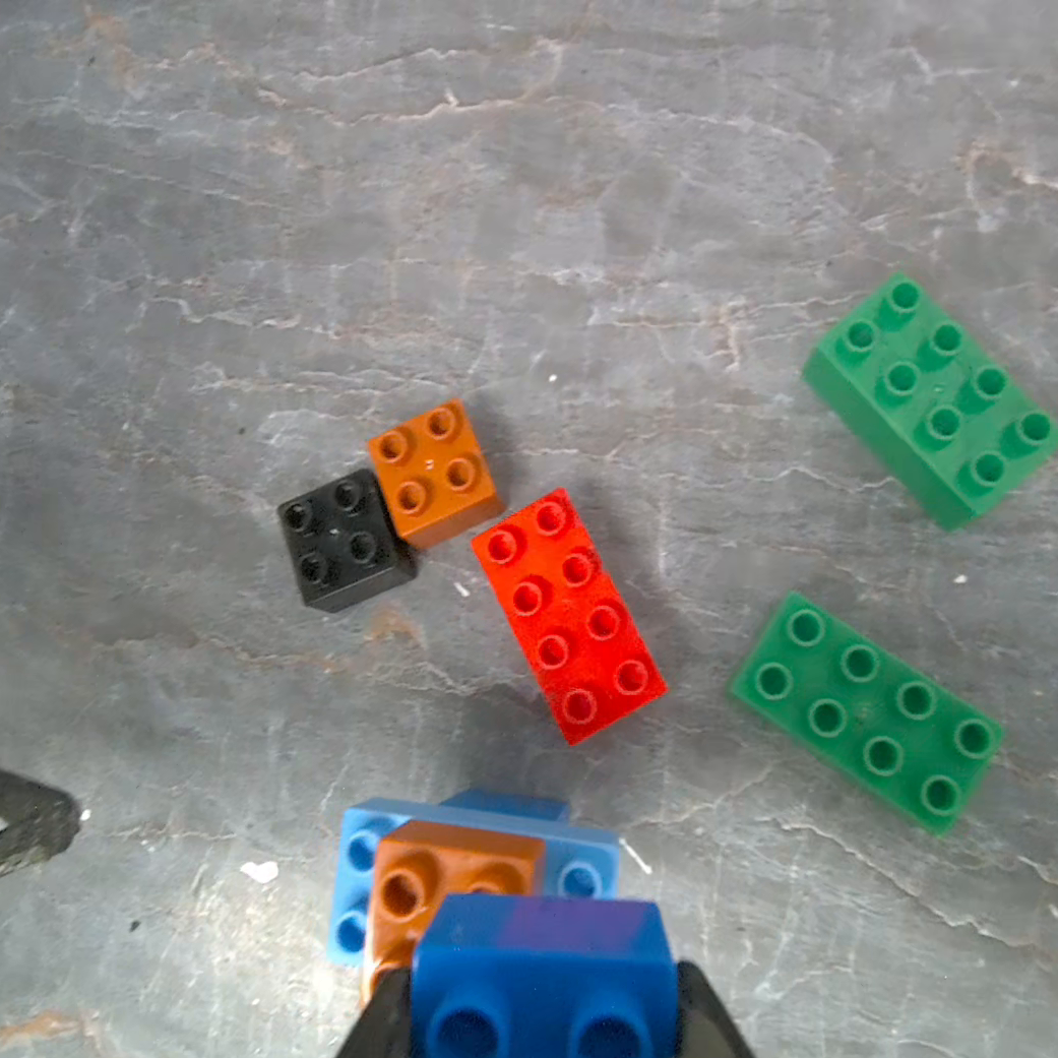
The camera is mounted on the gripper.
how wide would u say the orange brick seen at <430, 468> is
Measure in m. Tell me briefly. The orange brick seen at <430, 468> is roughly 0.031 meters across.
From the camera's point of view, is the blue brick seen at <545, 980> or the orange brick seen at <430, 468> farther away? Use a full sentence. Comparing the blue brick seen at <545, 980> and the orange brick seen at <430, 468>, the more distant object is the orange brick.
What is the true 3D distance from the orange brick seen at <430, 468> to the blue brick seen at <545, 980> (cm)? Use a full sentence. Measured in 3D, the distance from the orange brick seen at <430, 468> to the blue brick seen at <545, 980> is 15.3 centimeters.
